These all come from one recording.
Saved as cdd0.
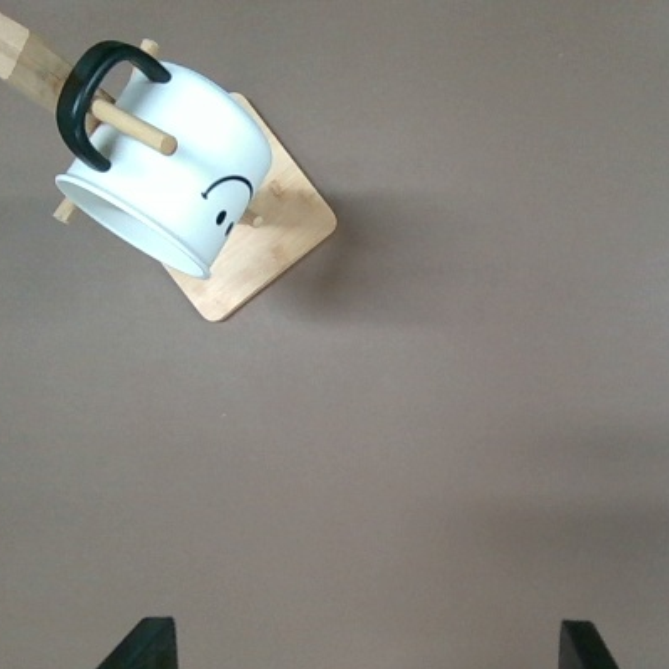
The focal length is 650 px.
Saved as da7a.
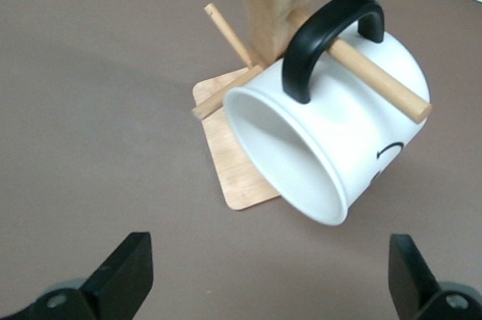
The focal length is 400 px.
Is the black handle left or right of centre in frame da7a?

right

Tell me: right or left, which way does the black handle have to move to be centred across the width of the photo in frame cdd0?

right

